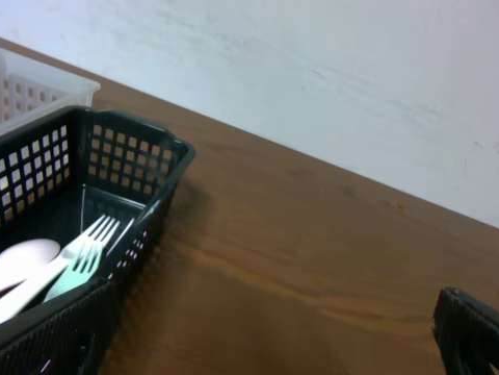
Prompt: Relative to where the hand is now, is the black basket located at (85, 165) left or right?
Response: It's left for the black basket located at (85, 165).

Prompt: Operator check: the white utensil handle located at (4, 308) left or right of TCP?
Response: I'm going with left.

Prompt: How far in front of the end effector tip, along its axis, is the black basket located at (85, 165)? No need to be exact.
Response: That'd be 0.24 m.

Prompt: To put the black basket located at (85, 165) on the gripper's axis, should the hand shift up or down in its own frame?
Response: Go down.

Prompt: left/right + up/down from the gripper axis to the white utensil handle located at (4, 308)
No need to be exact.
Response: It's 0.18 m left and 0.09 m down.

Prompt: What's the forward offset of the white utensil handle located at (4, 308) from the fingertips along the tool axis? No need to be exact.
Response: Close to 0.09 m.

